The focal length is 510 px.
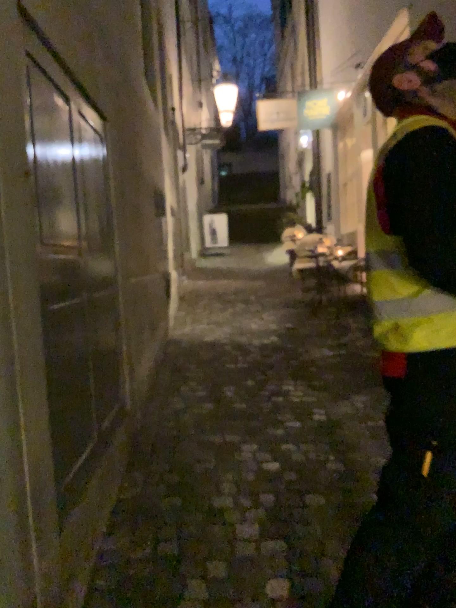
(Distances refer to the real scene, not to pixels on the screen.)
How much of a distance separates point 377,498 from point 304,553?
741 mm

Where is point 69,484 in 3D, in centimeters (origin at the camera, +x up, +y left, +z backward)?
(-69, 58, -188)

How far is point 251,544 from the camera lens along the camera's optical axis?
196 centimetres

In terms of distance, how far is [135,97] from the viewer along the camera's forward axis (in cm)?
380

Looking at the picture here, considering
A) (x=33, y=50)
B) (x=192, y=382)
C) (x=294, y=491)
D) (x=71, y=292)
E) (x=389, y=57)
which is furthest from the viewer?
(x=192, y=382)

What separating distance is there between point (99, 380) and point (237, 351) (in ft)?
7.85

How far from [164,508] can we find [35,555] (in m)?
0.90

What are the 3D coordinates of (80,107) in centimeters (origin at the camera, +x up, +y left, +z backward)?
(83, 64, -224)

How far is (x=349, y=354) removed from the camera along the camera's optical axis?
4398 millimetres

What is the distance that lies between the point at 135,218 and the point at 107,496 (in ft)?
6.68

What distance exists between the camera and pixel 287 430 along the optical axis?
2.98 meters

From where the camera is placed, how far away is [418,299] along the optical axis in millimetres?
1227

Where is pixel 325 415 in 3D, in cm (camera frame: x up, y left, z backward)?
(-73, -61, -317)

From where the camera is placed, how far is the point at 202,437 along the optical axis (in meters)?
2.89

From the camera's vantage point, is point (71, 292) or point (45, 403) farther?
point (71, 292)

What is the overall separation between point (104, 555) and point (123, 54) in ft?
10.0

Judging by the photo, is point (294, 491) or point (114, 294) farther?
point (114, 294)

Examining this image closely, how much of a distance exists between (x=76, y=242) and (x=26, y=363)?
0.77m

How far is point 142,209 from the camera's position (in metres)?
3.80

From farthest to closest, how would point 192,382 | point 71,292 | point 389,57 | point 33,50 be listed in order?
1. point 192,382
2. point 71,292
3. point 33,50
4. point 389,57

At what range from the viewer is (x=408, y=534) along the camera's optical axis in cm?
132

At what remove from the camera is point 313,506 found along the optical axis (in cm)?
219

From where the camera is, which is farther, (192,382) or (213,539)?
(192,382)
